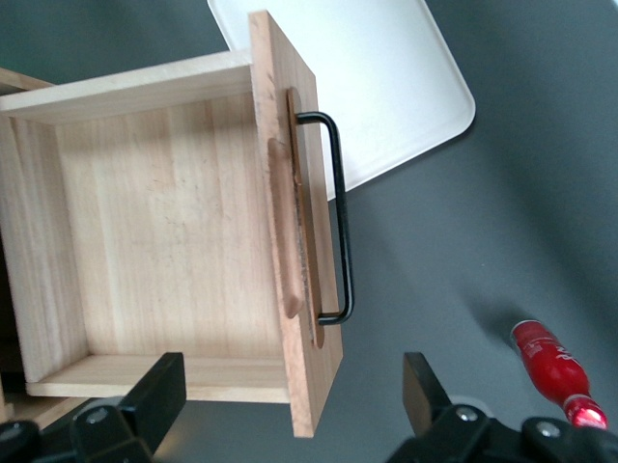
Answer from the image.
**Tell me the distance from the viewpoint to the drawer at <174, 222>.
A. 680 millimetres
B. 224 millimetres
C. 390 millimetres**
C

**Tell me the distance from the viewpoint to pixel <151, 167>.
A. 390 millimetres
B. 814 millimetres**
A

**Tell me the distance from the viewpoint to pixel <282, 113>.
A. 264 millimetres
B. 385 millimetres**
A

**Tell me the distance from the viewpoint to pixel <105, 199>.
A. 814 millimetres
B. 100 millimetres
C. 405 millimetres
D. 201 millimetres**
C

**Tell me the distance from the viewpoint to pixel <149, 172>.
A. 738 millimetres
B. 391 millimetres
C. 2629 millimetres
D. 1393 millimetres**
B

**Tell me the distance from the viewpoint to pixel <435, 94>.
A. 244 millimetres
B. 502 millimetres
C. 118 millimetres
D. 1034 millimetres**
B

